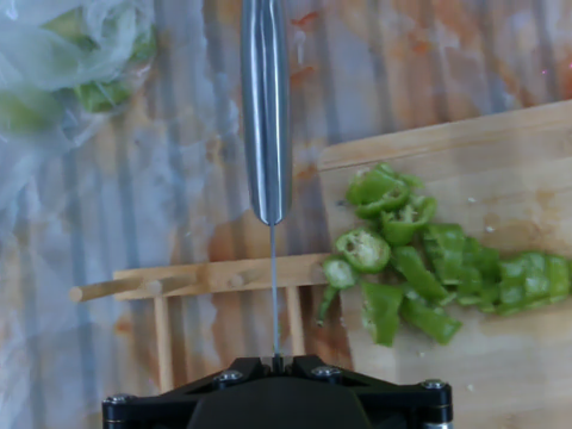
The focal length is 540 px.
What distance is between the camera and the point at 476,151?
0.38 metres

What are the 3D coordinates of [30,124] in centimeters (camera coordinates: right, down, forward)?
(-17.2, -6.0, 36.3)

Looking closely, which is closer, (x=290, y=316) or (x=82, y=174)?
(x=290, y=316)

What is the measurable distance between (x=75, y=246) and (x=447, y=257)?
0.885 feet

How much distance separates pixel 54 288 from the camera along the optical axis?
404 mm

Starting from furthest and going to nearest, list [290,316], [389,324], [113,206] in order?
[113,206], [290,316], [389,324]

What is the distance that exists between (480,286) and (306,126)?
16.7cm

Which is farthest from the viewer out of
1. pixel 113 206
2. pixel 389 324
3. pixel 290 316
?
pixel 113 206

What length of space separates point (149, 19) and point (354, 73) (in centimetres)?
15.7

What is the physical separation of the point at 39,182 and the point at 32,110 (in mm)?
74

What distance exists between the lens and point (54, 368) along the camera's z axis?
1.308 feet

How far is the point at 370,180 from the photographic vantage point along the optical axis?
35.6 centimetres

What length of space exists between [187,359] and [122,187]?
13.8 centimetres

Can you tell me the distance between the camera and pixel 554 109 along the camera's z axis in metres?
0.38

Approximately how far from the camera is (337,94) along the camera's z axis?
404 mm

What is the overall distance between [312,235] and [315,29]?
15.6cm

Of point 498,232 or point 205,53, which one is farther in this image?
point 205,53

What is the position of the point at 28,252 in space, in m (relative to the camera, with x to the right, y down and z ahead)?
(-0.196, 0.028, 0.408)

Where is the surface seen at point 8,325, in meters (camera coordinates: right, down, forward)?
(-0.208, 0.084, 0.404)

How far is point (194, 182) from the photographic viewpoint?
1.329ft

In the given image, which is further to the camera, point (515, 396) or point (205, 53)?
point (205, 53)

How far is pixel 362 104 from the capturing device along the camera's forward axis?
40.3 cm

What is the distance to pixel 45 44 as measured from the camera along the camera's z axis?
13.24 inches
